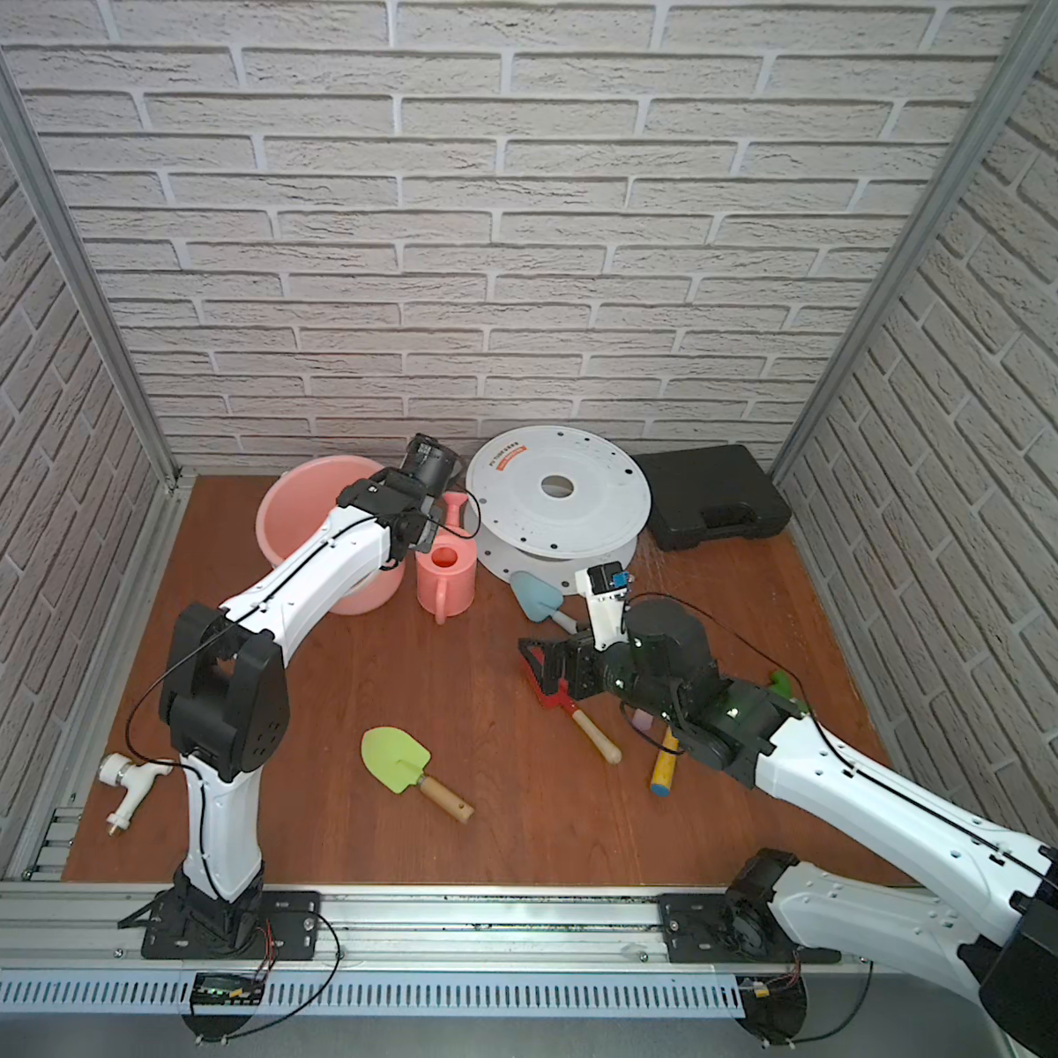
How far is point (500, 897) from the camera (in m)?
0.79
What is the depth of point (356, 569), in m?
0.61
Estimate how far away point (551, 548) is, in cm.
99.4
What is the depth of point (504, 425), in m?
1.17
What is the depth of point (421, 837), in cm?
82.3
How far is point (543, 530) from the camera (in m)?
1.01
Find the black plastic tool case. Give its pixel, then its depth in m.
(704, 493), 1.110 m
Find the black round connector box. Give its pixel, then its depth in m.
(781, 1001), 0.720 m
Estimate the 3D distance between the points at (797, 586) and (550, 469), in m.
0.46
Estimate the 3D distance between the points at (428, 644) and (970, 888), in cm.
69.4
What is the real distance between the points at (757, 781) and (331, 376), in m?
0.87
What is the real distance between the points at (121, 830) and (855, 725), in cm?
101.7
